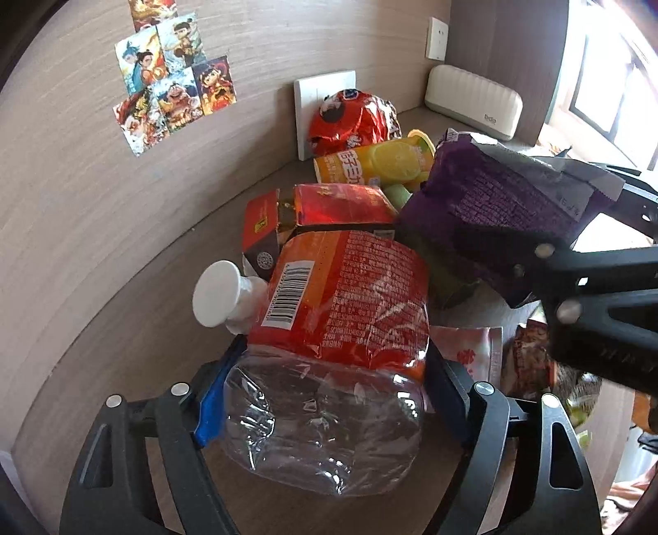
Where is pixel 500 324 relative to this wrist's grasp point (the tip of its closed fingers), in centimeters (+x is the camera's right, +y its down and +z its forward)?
(10.9, -0.3, 0.3)

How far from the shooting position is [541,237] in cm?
6.9

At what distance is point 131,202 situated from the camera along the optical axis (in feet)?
0.417

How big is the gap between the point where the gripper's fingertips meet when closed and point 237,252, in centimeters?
9.0

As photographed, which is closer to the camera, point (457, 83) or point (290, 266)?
point (290, 266)

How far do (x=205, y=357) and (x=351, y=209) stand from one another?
0.383 feet

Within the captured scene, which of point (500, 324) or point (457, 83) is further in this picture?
point (457, 83)

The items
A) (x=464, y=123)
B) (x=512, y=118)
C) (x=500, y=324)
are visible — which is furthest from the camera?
(x=464, y=123)

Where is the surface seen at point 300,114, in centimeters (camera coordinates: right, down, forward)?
(-2.7, -14.2, 19.1)

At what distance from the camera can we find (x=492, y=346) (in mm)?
105

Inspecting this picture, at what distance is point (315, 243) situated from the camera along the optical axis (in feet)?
0.355

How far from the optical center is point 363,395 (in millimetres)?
77

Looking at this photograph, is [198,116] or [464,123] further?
[464,123]

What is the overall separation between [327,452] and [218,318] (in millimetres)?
67

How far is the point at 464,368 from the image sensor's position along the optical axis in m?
0.086

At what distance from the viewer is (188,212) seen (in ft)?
0.568

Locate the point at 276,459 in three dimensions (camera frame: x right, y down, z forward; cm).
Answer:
(-1.8, 6.1, 6.6)

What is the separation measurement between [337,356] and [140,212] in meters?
0.162

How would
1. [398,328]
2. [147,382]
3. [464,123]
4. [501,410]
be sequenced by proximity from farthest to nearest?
[464,123] > [147,382] > [398,328] > [501,410]

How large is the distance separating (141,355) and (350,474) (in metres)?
0.140

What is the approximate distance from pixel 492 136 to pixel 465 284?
36.8cm

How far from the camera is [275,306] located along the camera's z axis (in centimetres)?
9.6

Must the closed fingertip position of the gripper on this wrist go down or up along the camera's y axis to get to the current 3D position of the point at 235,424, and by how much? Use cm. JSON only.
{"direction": "down", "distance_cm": 1.7}

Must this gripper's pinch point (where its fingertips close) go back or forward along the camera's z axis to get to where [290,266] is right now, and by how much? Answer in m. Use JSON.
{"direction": "back", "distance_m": 0.023}

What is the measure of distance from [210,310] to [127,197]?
110 mm

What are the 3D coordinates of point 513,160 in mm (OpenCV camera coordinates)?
(77, -48, 78)

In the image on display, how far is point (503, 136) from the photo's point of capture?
0.299m
